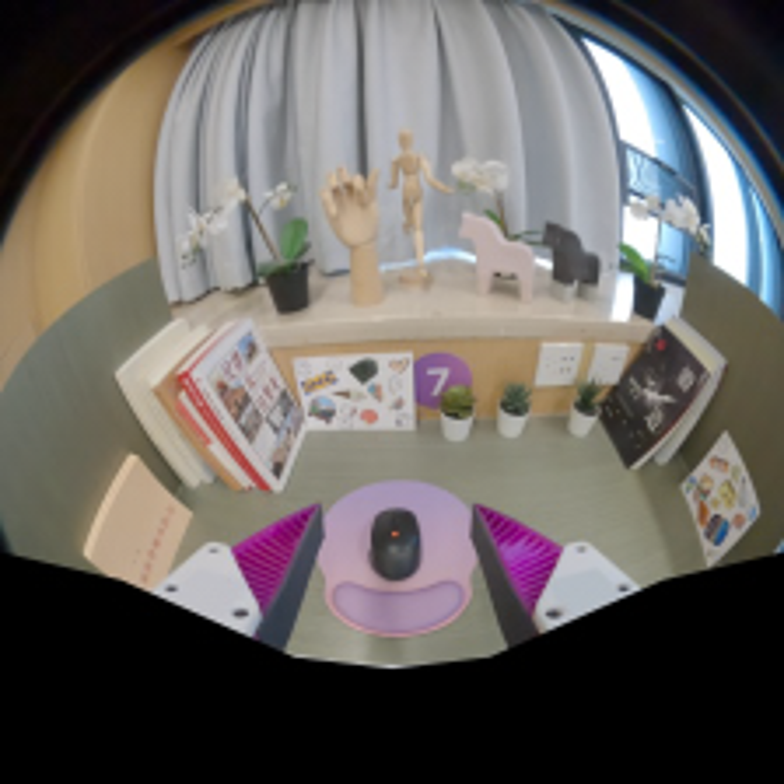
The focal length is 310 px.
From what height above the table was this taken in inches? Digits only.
15.9

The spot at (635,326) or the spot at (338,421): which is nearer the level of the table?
spot at (338,421)

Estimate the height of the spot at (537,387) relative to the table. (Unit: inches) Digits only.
2.8

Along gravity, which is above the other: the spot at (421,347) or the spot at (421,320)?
spot at (421,320)

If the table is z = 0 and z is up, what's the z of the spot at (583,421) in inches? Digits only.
1.7

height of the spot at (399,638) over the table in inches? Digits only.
0.0

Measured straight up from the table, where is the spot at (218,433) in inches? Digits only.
5.4

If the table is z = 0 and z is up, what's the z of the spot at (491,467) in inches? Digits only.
0.0

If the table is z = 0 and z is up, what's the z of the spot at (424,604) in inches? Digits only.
0.8

